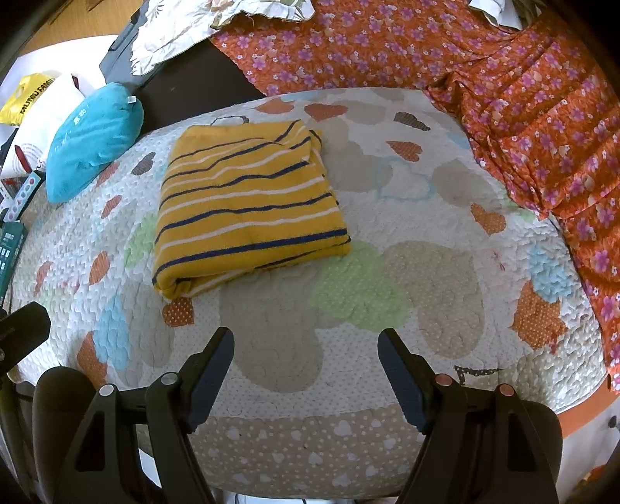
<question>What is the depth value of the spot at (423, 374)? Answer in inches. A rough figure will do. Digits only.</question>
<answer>3</answer>
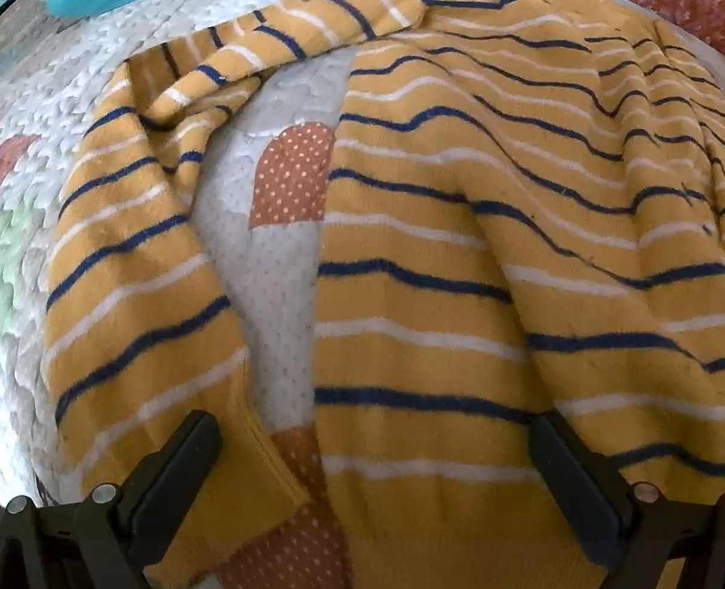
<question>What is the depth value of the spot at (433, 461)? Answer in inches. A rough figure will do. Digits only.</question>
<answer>4</answer>
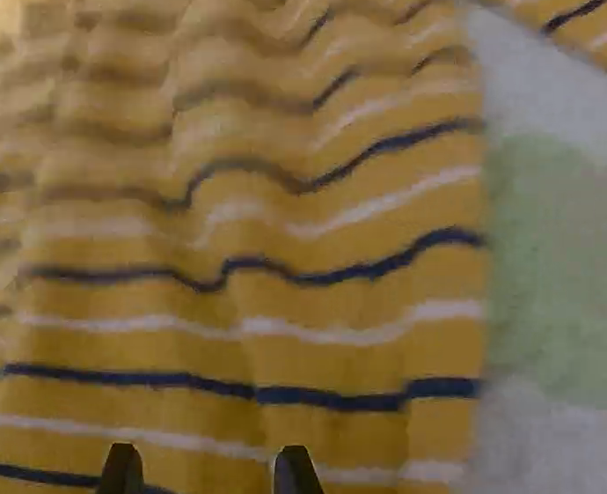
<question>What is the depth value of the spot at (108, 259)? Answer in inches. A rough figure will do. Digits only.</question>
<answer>7</answer>
